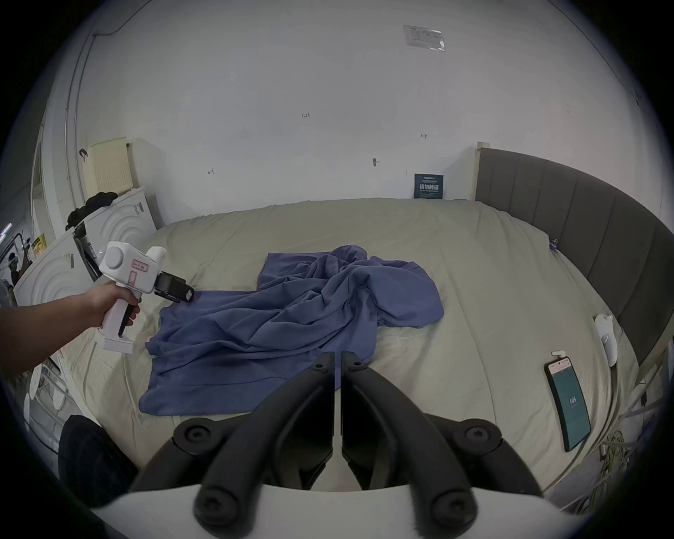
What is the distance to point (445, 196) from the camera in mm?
1011

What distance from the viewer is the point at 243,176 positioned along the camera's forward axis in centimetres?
101.3

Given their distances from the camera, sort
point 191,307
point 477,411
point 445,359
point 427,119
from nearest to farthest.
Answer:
point 477,411 → point 445,359 → point 191,307 → point 427,119

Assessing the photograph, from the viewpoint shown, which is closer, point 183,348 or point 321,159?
point 183,348

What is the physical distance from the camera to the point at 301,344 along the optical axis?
258 mm

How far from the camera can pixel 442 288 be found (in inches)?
13.90

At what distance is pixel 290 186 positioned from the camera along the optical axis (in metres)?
1.044

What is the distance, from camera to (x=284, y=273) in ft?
1.383

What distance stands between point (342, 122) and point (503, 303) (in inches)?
40.40

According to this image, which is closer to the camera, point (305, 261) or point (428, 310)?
point (428, 310)

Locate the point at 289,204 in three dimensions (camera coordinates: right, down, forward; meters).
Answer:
(-0.250, -0.345, 0.996)

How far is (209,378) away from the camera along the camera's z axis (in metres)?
0.215

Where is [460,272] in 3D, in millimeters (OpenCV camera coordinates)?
(271, 7, 384)

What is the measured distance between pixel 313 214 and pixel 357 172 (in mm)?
411

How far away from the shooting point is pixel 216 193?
106.9 centimetres

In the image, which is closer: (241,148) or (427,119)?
(427,119)

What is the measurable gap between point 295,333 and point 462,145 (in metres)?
1.230

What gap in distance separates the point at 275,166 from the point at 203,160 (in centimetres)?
51.4

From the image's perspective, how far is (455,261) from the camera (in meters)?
0.419

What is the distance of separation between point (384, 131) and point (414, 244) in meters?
0.739

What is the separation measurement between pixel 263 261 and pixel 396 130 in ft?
3.047

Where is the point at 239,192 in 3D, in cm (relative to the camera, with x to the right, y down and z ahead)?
(-59.6, -47.4, 106.5)

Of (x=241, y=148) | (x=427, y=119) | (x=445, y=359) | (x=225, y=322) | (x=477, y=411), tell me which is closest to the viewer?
(x=477, y=411)
